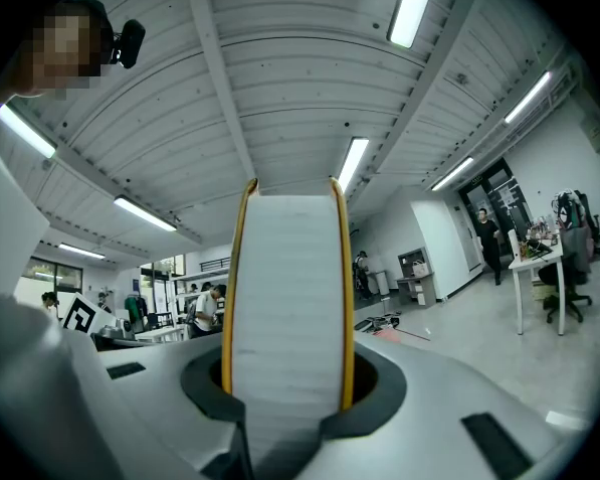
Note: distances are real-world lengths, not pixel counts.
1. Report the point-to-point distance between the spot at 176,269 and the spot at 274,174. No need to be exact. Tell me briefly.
Around 16 feet, point to point.
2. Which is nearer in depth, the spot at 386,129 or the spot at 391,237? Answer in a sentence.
It looks like the spot at 386,129 is nearer.
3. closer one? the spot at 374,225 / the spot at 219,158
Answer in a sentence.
That would be the spot at 219,158.
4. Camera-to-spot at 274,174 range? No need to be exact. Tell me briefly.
7 feet or so.
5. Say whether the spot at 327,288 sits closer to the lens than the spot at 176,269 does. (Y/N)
Y.
